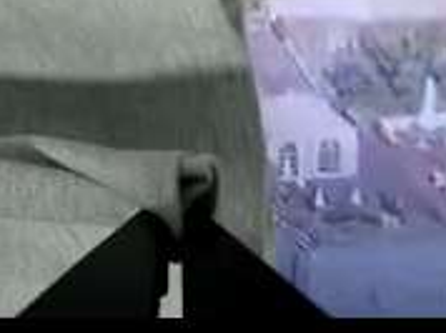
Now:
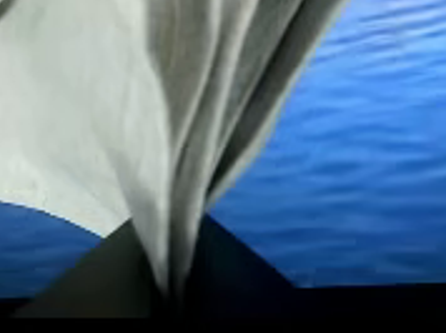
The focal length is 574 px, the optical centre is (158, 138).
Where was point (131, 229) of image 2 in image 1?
on the gripper
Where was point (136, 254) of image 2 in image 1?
on the gripper
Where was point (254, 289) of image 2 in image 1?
on the gripper
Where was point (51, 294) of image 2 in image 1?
on the gripper
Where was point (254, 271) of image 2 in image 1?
on the gripper
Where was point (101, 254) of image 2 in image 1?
on the gripper
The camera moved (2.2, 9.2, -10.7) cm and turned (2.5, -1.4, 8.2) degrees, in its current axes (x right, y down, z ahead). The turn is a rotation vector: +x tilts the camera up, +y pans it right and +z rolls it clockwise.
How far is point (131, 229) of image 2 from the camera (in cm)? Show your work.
Same point in image 1: it moves with the camera, so can't triangulate
Estimated depth ≈ 13.9 cm
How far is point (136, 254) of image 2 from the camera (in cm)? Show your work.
Same point in image 1: it moves with the camera, so can't triangulate
Estimated depth ≈ 12.5 cm
